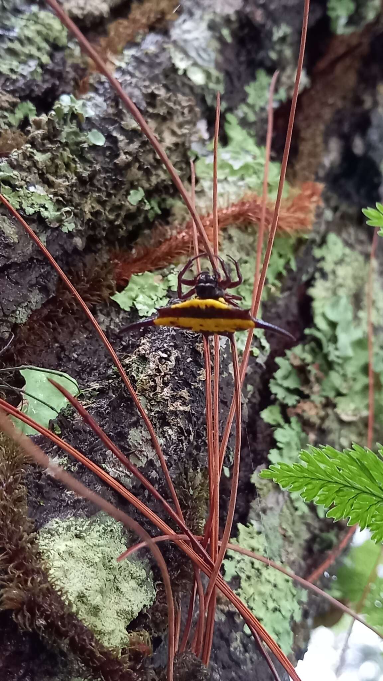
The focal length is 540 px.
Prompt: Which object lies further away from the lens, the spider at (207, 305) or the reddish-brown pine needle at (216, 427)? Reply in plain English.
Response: From the camera's viewpoint, the farther of the spider at (207, 305) and the reddish-brown pine needle at (216, 427) is the reddish-brown pine needle.

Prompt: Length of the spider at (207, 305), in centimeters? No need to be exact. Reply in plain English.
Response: Measured along its longest side, the spider at (207, 305) is about 2 cm.

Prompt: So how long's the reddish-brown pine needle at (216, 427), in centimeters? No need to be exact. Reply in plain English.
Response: At its longest, the reddish-brown pine needle at (216, 427) measures roughly 9 cm.

